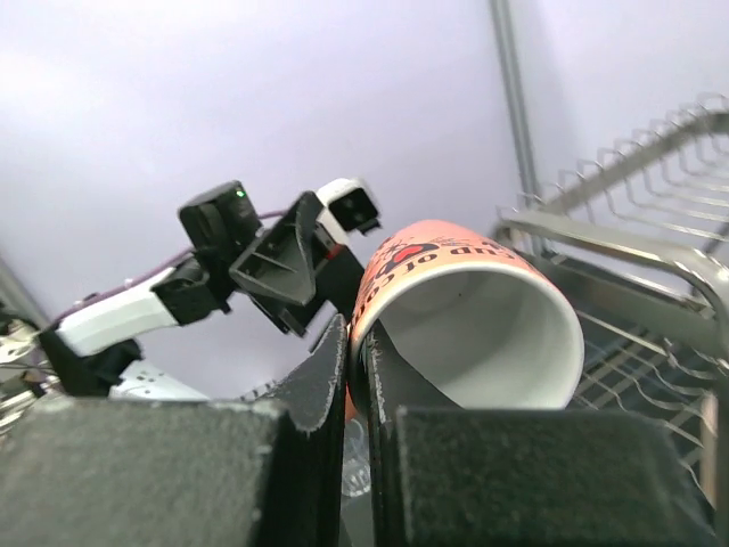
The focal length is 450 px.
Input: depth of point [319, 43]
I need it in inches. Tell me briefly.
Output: About 31.5in from the camera.
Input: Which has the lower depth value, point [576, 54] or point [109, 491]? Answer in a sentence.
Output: That would be point [109, 491].
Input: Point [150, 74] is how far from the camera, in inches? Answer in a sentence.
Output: The camera is 28.6in from point [150, 74].
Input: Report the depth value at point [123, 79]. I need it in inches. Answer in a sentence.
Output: It's roughly 28.2in from the lens.
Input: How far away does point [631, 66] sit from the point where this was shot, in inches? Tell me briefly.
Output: Approximately 27.6in.
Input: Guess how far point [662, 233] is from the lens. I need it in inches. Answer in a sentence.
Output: Its depth is about 30.9in.
